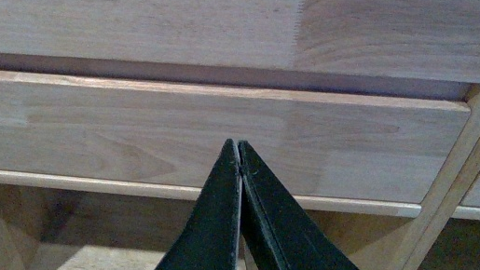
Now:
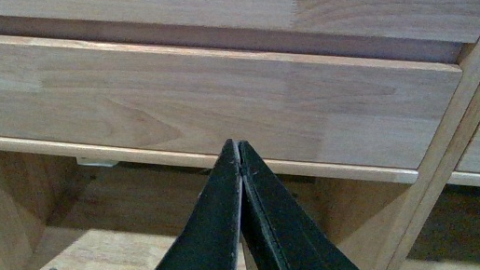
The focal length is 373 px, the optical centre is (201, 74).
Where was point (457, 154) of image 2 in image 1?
[462, 189]
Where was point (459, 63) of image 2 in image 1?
[467, 101]
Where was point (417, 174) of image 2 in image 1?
[420, 208]
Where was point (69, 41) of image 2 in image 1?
[55, 76]
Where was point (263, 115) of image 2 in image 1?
[260, 152]
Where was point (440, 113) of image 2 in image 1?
[446, 150]
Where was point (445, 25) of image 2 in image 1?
[454, 65]
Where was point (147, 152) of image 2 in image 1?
[140, 185]
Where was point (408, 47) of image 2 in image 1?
[414, 86]
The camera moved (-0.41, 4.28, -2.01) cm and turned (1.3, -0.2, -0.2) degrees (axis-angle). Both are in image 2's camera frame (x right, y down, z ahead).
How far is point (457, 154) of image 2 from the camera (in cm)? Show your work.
Match in image 1: (462, 189)
Lens distortion: small
With the camera's turn undone = (462, 189) rotated by (-1.3, 0.2, 0.2) degrees = (465, 200)
Disparity in y = 200 - 154 = 46 px
Pixels from centre = 200 - 74 = 126 px
Depth = (focal length · move down - pixels from centre · move ahead) / disparity = (373 · 4.28 - 126 · (-2.01)) / 46 = (1596.44 - (-253.26)) / 46 = 1849.7 / 46 = 40.2 cm
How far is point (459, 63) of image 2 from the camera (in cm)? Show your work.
Match in image 1: (467, 101)
Lens distortion: small
With the camera's turn undone = (467, 101) rotated by (-1.3, 0.2, 0.2) degrees = (469, 111)
Disparity in y = 111 - 63 = 48 px
Pixels from centre = 111 - 74 = 37 px
Depth = (focal length · move down - pixels from centre · move ahead) / disparity = (373 · 4.28 - 37 · (-2.01)) / 48 = (1596.44 - (-74.37)) / 48 = 1670.81 / 48 = 34.8 cm
